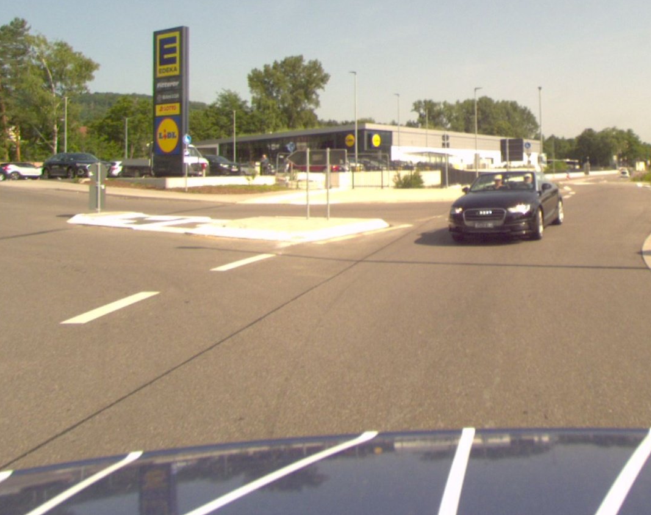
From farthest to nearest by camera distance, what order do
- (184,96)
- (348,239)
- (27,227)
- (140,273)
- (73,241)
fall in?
(184,96) → (27,227) → (73,241) → (348,239) → (140,273)

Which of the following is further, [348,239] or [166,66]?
[166,66]

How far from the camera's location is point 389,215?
18.3 metres

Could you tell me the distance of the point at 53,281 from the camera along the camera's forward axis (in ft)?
33.1

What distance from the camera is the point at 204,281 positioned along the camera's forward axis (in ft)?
30.8

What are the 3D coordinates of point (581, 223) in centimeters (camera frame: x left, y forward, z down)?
(-622, 1259, -69)

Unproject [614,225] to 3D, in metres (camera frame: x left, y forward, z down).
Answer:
(-6.74, 11.88, -0.61)

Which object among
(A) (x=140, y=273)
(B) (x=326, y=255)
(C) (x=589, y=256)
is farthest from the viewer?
(B) (x=326, y=255)

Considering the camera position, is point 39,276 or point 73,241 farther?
point 73,241

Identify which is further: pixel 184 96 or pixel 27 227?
pixel 184 96

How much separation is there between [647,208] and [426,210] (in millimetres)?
7512

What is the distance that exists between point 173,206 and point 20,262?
1178 centimetres

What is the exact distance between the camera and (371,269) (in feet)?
31.1

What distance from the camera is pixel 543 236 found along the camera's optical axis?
10287 millimetres

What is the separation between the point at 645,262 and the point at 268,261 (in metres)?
6.52

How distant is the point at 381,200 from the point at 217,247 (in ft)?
37.2

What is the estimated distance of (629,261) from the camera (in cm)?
769

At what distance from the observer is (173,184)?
30.1 meters

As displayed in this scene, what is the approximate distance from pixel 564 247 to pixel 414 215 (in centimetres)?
878

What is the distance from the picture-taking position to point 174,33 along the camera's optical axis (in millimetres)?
30571

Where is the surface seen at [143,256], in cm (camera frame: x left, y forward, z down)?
(328, 1222, -14)

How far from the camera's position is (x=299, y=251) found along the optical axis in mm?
11783

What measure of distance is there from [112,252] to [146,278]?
297 cm
